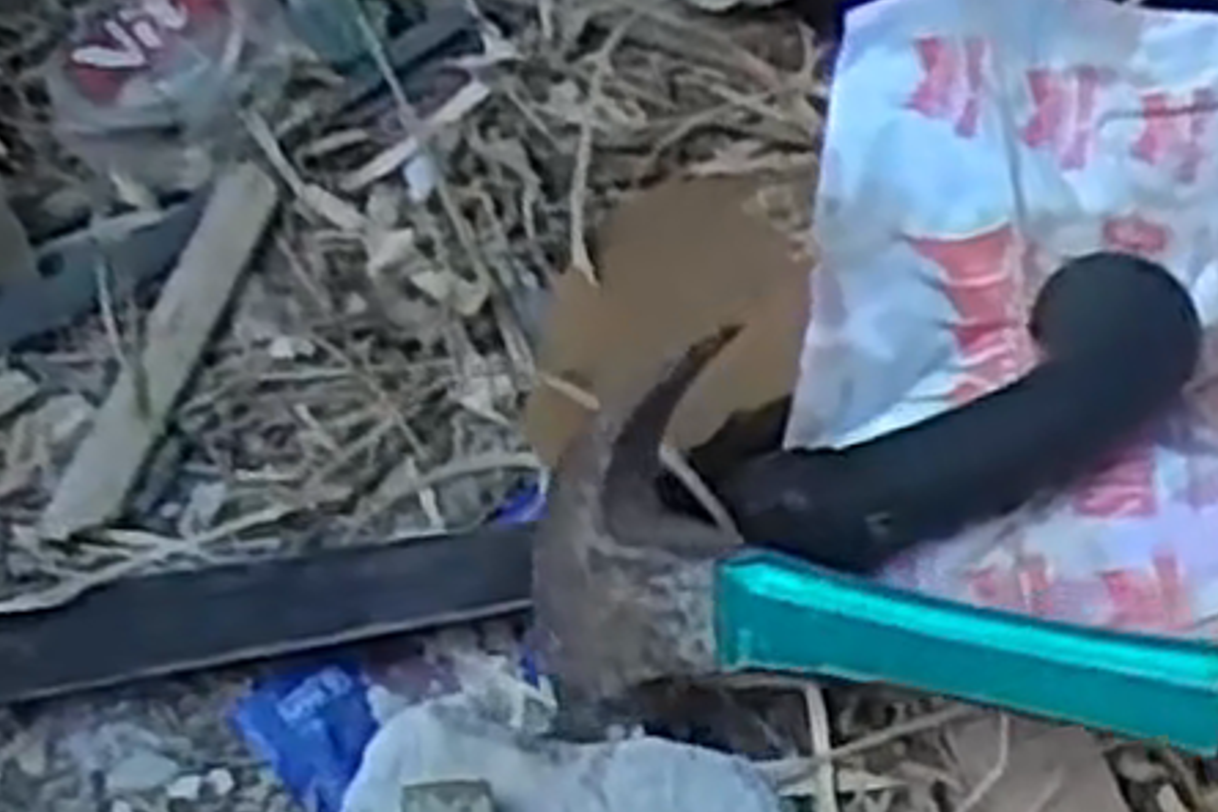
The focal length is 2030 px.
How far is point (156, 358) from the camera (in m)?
0.600
